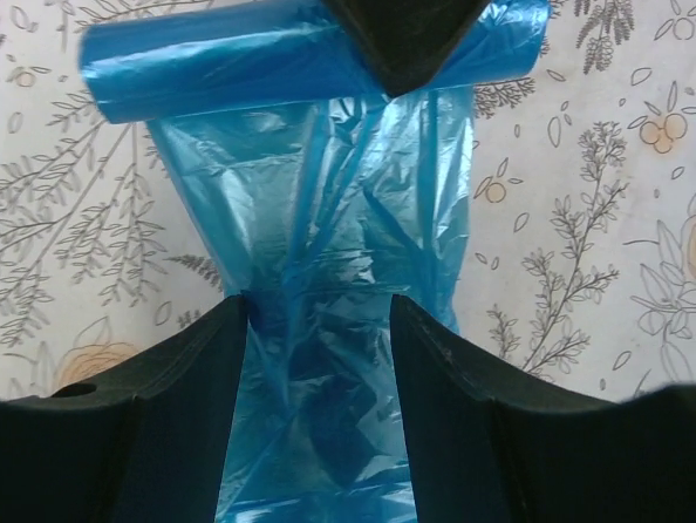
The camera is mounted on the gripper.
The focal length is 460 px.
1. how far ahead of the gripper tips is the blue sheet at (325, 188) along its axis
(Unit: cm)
The blue sheet at (325, 188) is 2.3 centimeters ahead.
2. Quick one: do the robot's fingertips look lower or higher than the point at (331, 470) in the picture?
In the picture, the robot's fingertips appear higher than the point at (331, 470).
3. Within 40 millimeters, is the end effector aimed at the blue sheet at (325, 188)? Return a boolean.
true
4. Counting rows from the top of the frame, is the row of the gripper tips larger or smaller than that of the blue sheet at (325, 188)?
The row number is larger for the gripper tips.
